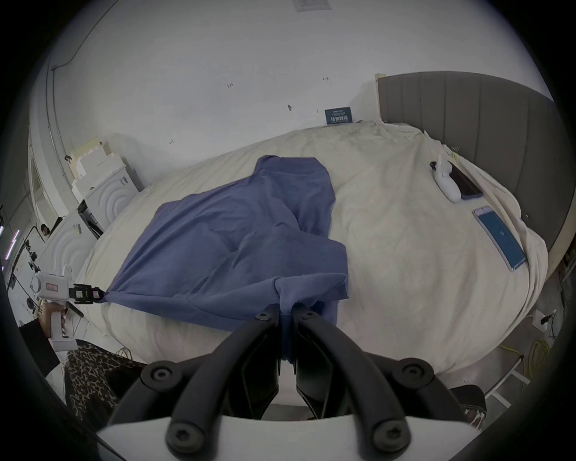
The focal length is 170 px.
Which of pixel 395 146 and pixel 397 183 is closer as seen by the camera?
pixel 397 183

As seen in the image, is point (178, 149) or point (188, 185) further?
point (178, 149)

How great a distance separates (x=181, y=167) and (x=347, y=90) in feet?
4.594

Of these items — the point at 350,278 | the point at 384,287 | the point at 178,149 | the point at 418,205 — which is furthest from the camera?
the point at 178,149

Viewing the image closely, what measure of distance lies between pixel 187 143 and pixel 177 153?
5.47 inches

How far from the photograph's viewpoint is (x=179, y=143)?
3.512ft

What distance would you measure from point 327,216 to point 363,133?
0.555 m

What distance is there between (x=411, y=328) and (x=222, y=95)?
1378 millimetres

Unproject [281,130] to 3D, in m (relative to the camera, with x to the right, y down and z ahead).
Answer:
(-0.048, -0.684, 1.027)

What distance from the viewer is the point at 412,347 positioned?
0.397 ft

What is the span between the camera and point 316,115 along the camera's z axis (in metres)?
0.948

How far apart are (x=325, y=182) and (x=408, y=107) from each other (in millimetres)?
627

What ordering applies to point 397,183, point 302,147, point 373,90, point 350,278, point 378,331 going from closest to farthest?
point 378,331 → point 350,278 → point 397,183 → point 302,147 → point 373,90

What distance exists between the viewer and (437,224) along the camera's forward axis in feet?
0.705

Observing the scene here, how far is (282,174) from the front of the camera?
0.412m

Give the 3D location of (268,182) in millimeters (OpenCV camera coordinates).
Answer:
(-48, -115, 393)

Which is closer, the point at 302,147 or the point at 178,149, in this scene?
the point at 302,147

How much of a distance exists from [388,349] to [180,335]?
0.281 meters

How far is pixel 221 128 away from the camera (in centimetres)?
101.4

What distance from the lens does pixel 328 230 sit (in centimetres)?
27.7

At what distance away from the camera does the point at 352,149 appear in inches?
19.37

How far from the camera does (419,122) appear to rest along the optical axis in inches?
17.78

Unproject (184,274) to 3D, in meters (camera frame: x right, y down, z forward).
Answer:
(-0.186, 0.077, 0.263)
